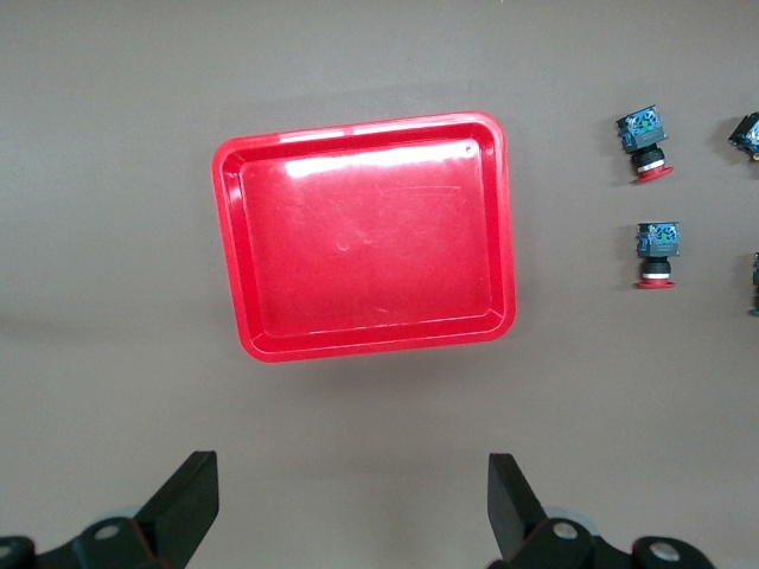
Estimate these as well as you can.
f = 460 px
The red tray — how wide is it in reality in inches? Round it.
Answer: 13
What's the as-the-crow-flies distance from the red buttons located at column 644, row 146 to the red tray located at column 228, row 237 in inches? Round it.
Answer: 19
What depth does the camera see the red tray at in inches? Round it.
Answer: 21
